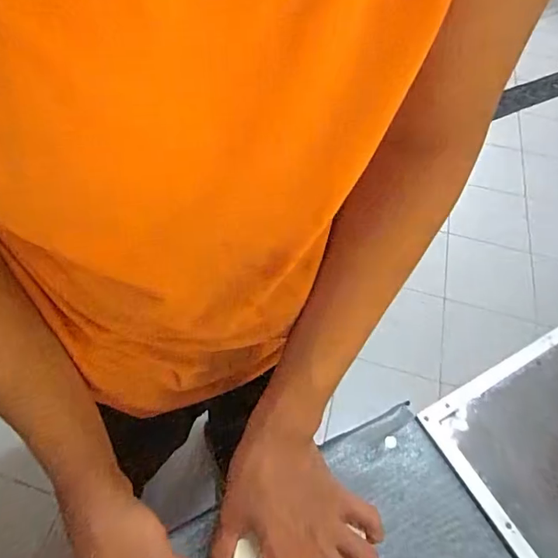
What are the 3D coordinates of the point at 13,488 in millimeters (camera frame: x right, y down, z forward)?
(-711, 550, 1239)

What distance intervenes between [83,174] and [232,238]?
4.06 inches

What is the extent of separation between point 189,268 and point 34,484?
125.5 cm

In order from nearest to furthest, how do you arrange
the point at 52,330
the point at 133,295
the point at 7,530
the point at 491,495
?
the point at 133,295
the point at 52,330
the point at 491,495
the point at 7,530

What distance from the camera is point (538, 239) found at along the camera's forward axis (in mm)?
1951

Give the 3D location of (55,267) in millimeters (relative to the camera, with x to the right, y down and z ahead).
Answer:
(-159, -9, 314)

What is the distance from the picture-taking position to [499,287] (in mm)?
1751

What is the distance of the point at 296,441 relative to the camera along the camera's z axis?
1.250 feet

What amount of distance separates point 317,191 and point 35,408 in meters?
0.270

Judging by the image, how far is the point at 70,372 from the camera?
1.217 feet

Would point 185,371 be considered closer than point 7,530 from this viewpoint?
Yes

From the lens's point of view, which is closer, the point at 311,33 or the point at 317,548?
the point at 311,33

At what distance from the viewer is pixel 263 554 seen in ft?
1.246

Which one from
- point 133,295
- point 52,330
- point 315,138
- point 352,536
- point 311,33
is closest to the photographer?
point 311,33

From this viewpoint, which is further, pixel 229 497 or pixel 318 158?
pixel 229 497

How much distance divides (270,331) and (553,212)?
81.15 inches

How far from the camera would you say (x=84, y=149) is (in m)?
0.211

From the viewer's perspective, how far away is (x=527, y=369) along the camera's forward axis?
0.569 m

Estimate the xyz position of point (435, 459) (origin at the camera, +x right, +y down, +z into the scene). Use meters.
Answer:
(0.163, 0.186, 0.504)

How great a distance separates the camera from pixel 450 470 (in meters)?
0.500

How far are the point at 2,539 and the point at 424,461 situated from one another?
3.837 feet

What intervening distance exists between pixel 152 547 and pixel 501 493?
13.66 inches

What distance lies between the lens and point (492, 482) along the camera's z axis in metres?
0.498
